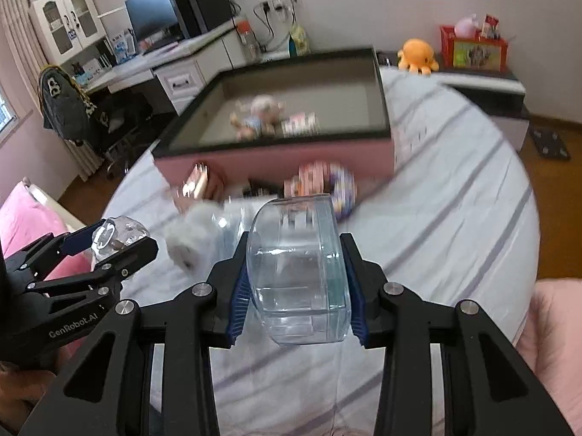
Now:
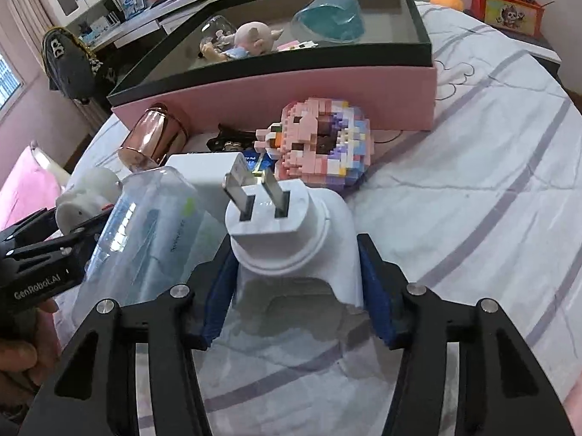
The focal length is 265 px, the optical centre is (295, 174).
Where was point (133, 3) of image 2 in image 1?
[125, 48]
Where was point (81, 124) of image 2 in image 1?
[73, 165]
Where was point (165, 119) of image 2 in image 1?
[208, 174]
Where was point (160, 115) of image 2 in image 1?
[204, 171]
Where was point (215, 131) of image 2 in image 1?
[246, 182]
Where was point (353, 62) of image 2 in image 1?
[343, 139]
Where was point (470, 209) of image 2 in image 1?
[418, 222]
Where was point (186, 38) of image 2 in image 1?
[202, 103]
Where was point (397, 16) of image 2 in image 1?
[371, 87]
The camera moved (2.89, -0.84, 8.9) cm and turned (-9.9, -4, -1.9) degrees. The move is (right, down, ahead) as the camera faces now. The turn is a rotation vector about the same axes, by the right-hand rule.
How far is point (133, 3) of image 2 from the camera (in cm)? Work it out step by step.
In image 1: (125, 48)
Lens distortion: too large to triangulate
Depth ≈ 151.2 cm
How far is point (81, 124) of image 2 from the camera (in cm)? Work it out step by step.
In image 1: (73, 165)
Lens distortion: too large to triangulate
Depth ≈ 187.3 cm
